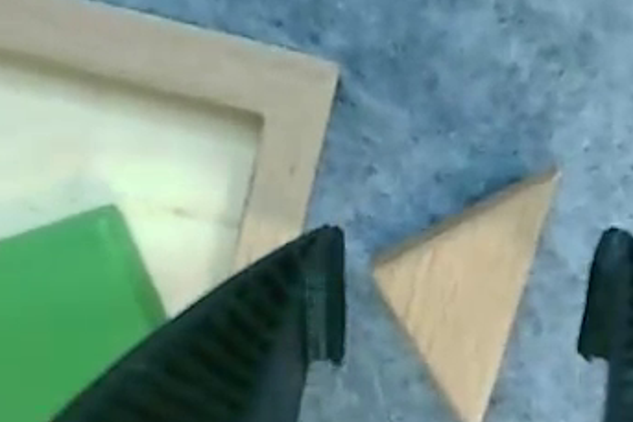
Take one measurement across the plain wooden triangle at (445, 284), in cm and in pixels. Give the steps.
Physical size ≈ 2.4 cm
Opposite edges: (376, 263), (516, 307)
Apparent size = √((516 - 376)² + (307 - 263)²) = 147 px
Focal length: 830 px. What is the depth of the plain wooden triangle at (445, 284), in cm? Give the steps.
Depth = focal length · physical size / apparent size = 830 · 2.4 / 147 = 13.6 cm
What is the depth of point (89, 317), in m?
0.133
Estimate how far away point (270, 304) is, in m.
0.105
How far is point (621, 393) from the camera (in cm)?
9.0
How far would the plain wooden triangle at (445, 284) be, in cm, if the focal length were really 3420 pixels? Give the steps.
Depth = focal length · physical size / apparent size = 3420 · 2.4 / 147 = 55.8 cm
